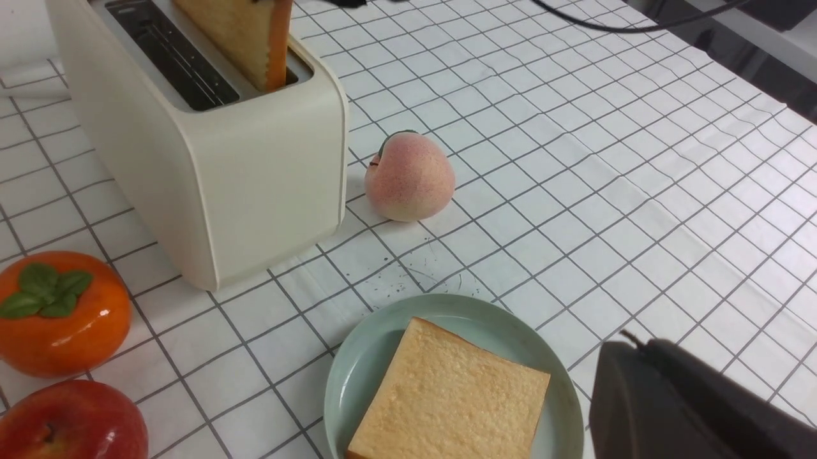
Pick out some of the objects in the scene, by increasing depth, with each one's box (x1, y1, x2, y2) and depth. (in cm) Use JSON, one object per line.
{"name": "red apple", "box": [0, 380, 147, 459], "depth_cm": 31.1}
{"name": "white toaster", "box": [47, 0, 349, 290], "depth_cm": 35.5}
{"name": "orange persimmon", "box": [0, 251, 131, 378], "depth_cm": 36.2}
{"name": "toasted bread slice", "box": [173, 0, 292, 92], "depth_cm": 36.8}
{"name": "toasted bread slice", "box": [347, 317, 550, 459], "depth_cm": 39.1}
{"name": "green plate", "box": [324, 295, 584, 459], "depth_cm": 43.4}
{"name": "pink peach", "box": [364, 131, 455, 222], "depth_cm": 49.1}

